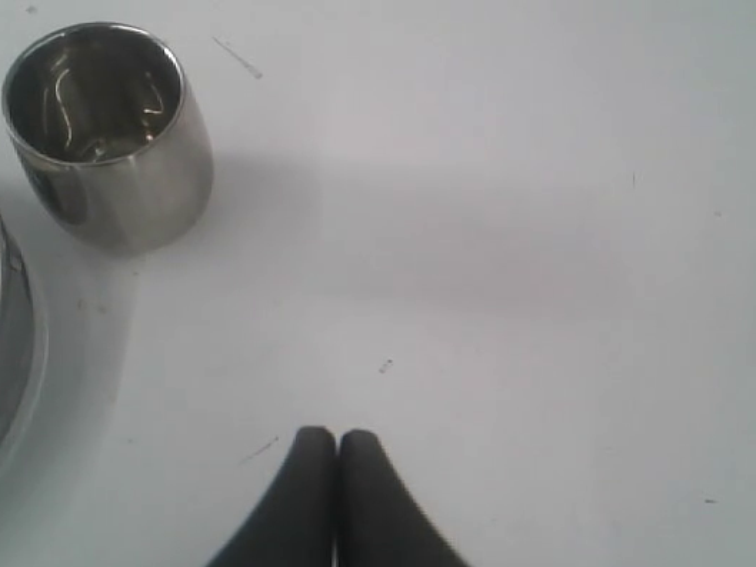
- farther object (the sieve | the small steel cup): the small steel cup
- the small steel cup width, estimated: 7 cm
